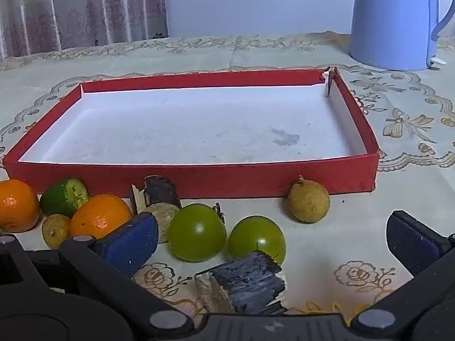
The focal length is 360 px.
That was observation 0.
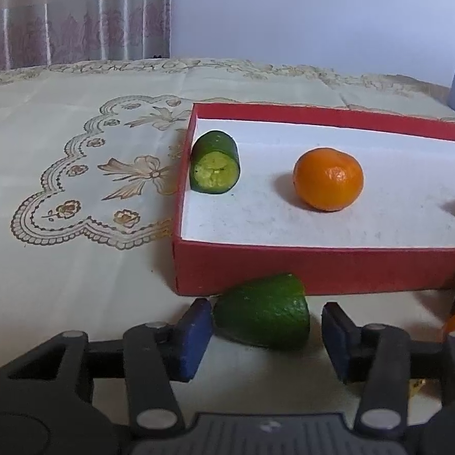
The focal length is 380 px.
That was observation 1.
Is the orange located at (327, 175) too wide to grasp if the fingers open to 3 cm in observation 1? yep
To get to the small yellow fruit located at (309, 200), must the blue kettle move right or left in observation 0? left
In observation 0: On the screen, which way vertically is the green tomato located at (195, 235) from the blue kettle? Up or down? down
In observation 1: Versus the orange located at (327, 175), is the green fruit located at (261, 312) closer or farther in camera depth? closer
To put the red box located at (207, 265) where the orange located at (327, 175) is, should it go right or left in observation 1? right
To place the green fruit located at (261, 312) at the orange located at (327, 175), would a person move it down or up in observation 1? up
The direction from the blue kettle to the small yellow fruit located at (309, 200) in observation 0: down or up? down
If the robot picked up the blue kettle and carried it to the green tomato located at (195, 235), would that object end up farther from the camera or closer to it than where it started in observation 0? closer
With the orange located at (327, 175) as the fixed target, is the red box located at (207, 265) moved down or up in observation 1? up
